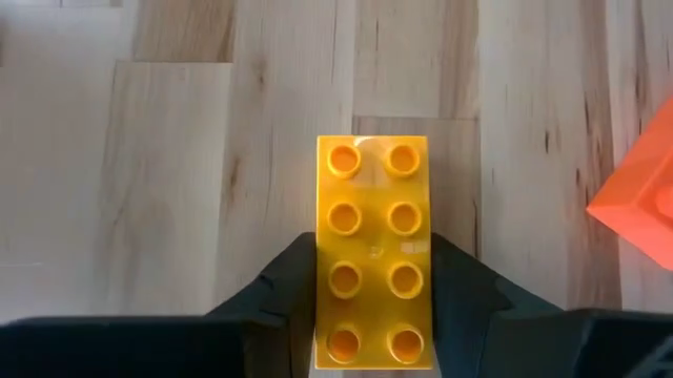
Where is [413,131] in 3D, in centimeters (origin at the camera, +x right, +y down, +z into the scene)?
(2.3, -1.9, 10.7)

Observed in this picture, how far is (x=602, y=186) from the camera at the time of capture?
0.102 m

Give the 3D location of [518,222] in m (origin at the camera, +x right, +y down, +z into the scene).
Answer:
(0.054, 0.009, 0.102)

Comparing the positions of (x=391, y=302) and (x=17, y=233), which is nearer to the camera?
(x=391, y=302)

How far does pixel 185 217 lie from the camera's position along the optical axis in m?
0.108

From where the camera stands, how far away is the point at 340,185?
0.089 metres

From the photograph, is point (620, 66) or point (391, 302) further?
point (620, 66)

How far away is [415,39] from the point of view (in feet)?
0.362

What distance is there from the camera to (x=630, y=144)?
103 mm

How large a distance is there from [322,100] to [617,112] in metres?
0.092

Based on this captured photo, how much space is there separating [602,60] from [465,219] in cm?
6.7

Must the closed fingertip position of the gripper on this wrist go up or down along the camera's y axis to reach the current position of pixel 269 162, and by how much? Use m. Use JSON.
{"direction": "up", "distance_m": 0.029}

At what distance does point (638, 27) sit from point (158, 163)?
0.525 ft

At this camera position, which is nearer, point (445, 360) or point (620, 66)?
point (445, 360)

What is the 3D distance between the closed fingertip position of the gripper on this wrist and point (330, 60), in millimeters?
64

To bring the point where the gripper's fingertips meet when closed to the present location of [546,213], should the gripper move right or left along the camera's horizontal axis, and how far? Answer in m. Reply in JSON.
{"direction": "right", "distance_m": 0.053}

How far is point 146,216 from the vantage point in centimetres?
10.9

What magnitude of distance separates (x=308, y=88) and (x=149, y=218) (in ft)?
0.216

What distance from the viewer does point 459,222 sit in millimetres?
103

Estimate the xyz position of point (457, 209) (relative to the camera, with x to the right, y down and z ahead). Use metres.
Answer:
(0.036, 0.005, 0.104)

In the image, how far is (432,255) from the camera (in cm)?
9.0

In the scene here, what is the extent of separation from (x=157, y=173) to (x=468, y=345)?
4.02 inches

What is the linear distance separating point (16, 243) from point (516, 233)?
159 millimetres

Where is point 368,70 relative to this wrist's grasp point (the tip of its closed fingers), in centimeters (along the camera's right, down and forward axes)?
(-0.1, -5.8, 0.0)

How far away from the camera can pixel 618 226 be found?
0.320 feet
